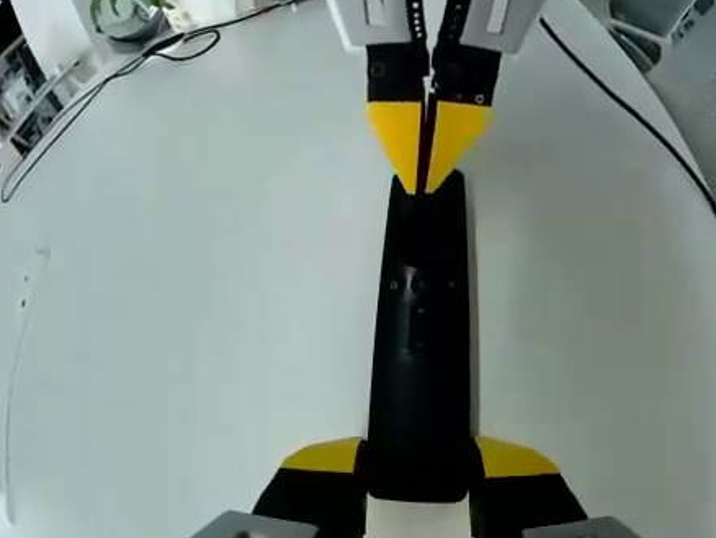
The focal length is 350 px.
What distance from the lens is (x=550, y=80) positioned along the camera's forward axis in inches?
8.55

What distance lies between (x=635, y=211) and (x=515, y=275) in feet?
0.30

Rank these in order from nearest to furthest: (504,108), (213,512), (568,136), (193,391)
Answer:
(213,512) → (193,391) → (568,136) → (504,108)

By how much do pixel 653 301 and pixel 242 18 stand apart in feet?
2.06

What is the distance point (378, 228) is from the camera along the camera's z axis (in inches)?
6.97

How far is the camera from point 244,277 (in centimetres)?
18.1

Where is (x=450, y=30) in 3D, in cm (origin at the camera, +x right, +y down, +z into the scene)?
(2.9, -8.6, 9.9)

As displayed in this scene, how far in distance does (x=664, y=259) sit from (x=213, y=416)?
0.25 m

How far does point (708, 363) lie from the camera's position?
0.10 meters

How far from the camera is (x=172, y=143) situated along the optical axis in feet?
0.89

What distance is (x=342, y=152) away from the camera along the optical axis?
0.21 metres

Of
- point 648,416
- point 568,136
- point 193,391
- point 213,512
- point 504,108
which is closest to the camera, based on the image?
point 648,416

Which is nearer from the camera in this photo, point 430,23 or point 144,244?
point 144,244

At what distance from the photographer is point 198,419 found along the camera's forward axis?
148 millimetres

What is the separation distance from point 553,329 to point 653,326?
5.6 cm

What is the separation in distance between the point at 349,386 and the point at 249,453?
0.190ft

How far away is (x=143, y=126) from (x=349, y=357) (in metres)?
0.35

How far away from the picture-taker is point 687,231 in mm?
135

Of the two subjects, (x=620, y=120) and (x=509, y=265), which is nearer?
(x=509, y=265)

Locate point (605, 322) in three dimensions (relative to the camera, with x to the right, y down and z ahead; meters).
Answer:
(0.112, 0.026, 0.128)

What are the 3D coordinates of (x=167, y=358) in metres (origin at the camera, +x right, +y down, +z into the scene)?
(-0.108, 0.048, 0.167)

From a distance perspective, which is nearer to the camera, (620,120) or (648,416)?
(648,416)

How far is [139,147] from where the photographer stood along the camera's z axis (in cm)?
28.8
